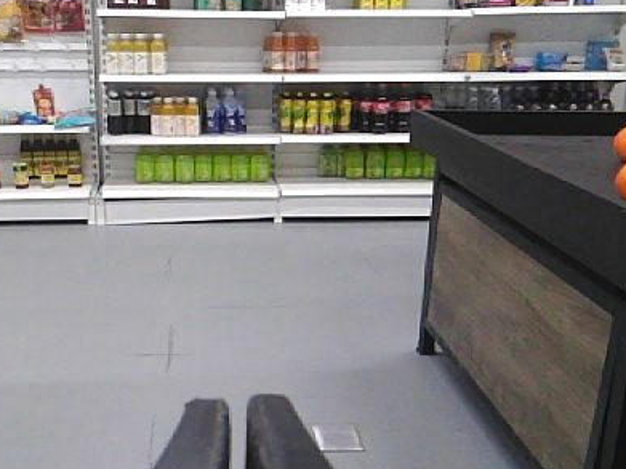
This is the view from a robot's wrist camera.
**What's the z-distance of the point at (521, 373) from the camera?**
Roughly 179.5 cm.

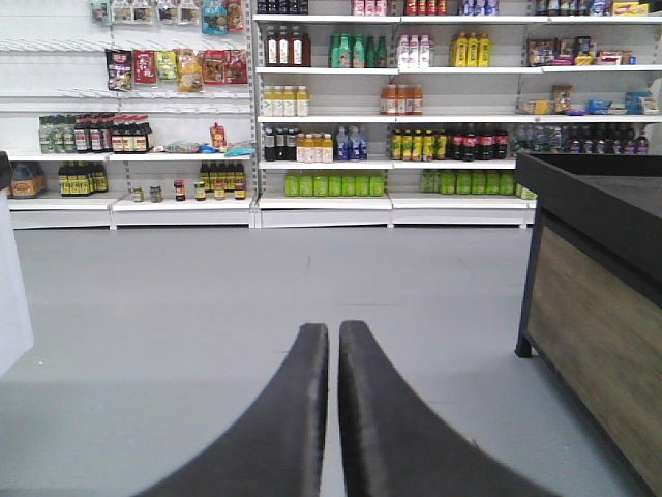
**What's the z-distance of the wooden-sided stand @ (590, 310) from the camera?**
Roughly 141.2 cm.

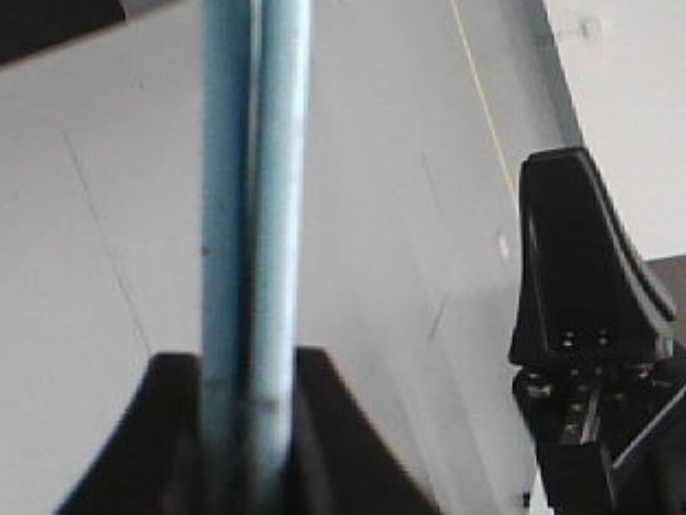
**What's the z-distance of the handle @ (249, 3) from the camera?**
Roughly 9.4 cm.

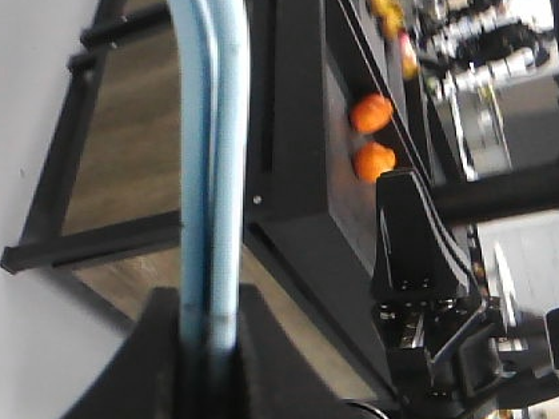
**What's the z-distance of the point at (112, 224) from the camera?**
Roughly 133.5 cm.

